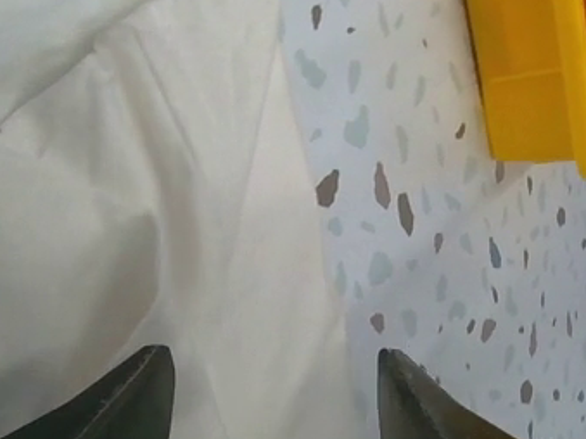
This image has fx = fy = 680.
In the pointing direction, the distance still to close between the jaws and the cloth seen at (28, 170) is 1.8 inches.
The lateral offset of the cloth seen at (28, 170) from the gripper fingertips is 2.4 inches to the left.
